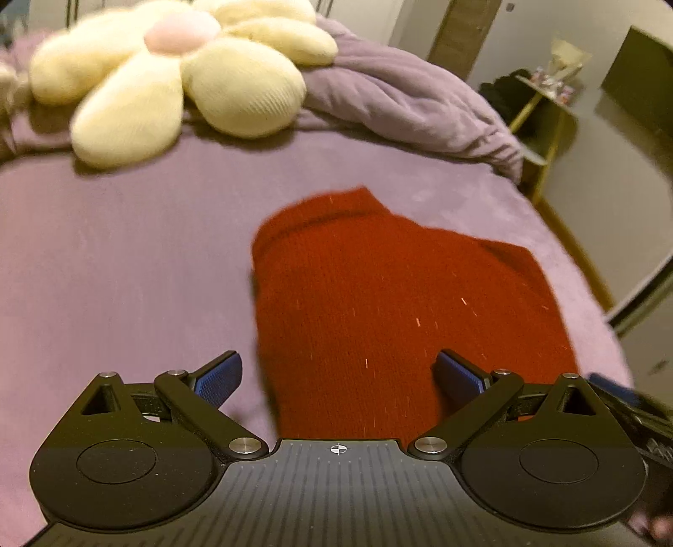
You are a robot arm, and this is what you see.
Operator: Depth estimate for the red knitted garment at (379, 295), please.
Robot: 6.8 inches.
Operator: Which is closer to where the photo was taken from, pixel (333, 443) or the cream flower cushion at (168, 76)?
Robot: Pixel (333, 443).
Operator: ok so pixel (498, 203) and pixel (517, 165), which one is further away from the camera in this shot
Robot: Pixel (517, 165).
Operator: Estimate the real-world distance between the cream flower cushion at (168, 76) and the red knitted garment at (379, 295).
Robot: 16.6 inches.
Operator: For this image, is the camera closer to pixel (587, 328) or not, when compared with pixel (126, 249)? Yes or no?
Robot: No.
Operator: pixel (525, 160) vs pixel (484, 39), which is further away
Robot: Pixel (484, 39).
